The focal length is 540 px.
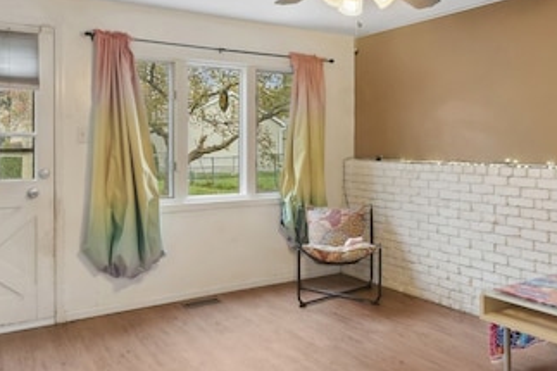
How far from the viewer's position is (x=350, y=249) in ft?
14.2

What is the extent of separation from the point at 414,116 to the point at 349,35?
1.18 m

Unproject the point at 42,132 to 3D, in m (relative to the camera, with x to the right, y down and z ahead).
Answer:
(-1.65, -0.39, 4.12)

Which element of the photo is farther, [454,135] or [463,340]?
[454,135]

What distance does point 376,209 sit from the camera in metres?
4.96

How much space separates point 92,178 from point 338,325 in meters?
2.11

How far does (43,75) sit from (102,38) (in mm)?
474

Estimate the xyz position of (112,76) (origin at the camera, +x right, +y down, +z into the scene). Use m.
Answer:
(-1.21, -0.82, 4.20)

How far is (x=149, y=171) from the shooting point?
4.36m

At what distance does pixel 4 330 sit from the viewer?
4.11 meters

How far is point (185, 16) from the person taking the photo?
452 centimetres

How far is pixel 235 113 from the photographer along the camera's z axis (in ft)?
16.3

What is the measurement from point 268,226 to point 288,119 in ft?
3.28

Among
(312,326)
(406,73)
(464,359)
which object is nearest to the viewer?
(464,359)

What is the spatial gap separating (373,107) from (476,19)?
56.0 inches

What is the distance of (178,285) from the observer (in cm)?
469

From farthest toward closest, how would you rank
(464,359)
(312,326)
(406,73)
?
(406,73)
(312,326)
(464,359)

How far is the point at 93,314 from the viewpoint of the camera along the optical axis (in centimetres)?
438

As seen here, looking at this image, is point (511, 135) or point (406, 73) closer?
point (511, 135)

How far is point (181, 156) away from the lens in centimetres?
467

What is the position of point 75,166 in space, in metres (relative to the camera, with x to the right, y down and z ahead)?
(-1.47, -0.15, 4.24)

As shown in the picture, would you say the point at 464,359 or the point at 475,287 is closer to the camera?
the point at 464,359

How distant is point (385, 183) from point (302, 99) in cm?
108
